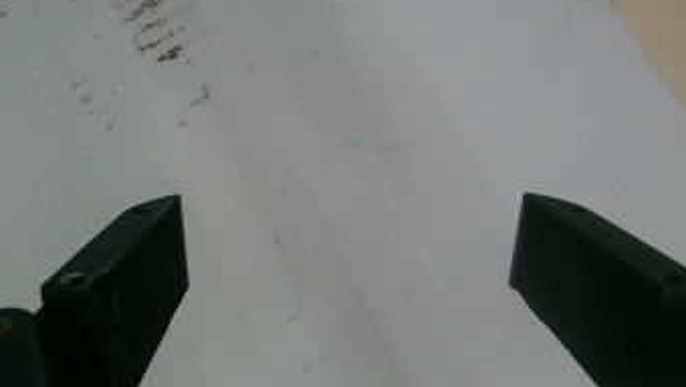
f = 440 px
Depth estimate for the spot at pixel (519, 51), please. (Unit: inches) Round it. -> 11 in
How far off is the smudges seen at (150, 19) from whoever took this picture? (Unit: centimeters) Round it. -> 25 cm
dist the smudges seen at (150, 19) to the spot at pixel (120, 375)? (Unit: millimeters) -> 242 mm
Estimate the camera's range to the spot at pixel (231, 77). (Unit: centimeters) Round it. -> 25 cm
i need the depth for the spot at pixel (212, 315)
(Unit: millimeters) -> 231 mm
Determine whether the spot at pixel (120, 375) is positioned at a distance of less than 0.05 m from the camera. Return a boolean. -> false
